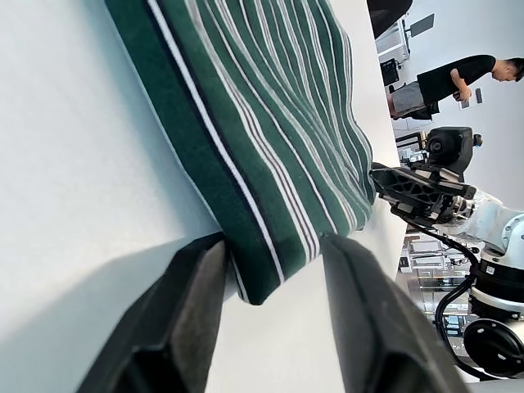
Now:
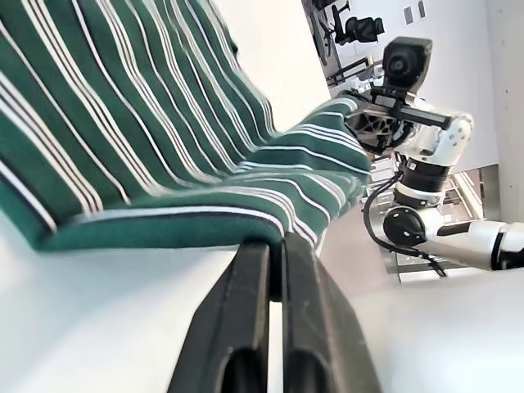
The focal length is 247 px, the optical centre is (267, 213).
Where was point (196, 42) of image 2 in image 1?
[302, 54]
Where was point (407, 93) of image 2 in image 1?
moved
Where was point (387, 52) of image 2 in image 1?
moved
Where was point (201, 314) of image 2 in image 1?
on the gripper
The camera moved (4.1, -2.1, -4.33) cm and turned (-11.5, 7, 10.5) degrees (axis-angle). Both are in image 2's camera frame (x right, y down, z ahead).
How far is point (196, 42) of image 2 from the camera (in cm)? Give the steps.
Match in image 1: (302, 54)
Lens distortion: small
Corrected for the turn = (302, 54) rotated by (11.5, -7, -10.5) degrees = (235, -29)
Disparity in y = -29 − 42 = -71 px
Pixels from centre = -29 − 213 = -242 px
Depth = (focal length × move down − pixels from centre × move ahead) / disparity = (247 × (-2.1) − (-242) × (-4.33)) / (-71) = (-518.7 − 1047.86) / (-71) = -1566.56 / (-71) = 22.1 cm
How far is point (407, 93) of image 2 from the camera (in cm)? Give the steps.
Match in image 1: it moved, so can't triangulate
Depth ≈ 23.9 cm
